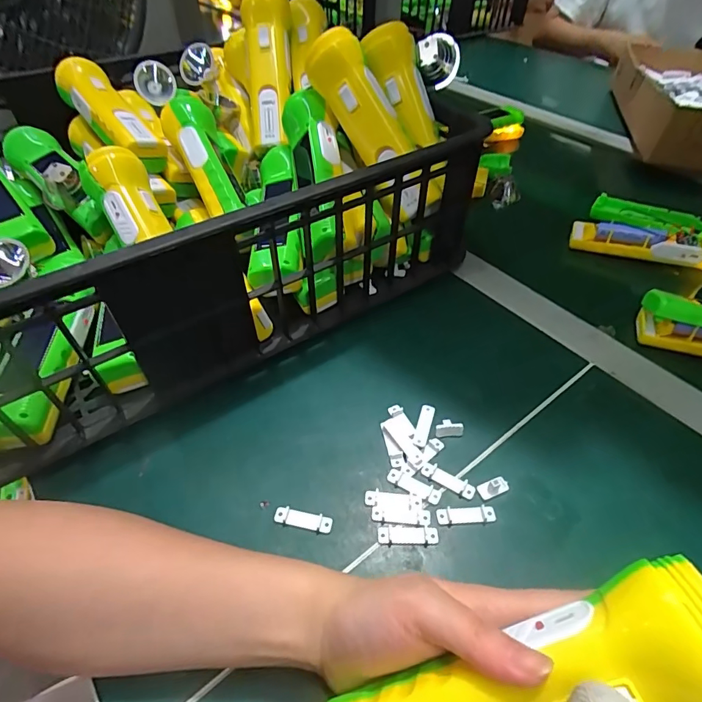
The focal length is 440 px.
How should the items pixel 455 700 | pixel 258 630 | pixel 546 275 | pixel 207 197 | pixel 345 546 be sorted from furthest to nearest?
pixel 546 275, pixel 207 197, pixel 345 546, pixel 258 630, pixel 455 700

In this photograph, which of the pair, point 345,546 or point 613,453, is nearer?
point 345,546

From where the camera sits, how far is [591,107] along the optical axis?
115.3cm

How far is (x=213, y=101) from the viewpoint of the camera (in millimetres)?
469

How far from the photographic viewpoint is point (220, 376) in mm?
356

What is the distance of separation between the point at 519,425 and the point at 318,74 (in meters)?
0.36

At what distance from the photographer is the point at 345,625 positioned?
18.8 cm

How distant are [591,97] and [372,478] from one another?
1.29m

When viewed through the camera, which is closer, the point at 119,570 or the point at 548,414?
the point at 119,570

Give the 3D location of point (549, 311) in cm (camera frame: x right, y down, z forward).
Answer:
(19.1, -3.8, 42.4)

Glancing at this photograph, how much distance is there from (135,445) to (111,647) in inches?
5.55

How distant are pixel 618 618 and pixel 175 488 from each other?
0.26 metres

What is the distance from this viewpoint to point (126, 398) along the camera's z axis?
33.8cm

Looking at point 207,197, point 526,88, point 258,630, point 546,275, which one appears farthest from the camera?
point 526,88

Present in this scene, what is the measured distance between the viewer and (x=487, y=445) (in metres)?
0.32

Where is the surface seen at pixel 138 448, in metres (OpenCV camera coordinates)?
(-0.155, 0.071, 0.320)

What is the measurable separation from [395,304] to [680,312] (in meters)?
0.24

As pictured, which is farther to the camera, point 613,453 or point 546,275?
point 546,275

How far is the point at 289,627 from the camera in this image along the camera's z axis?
0.20 m

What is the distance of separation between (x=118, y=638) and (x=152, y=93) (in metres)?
0.56

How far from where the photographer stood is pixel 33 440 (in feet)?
0.98

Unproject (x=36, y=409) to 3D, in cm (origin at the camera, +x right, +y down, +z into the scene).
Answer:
(-20.9, 3.9, 29.2)

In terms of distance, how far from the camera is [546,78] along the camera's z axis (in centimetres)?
112.2
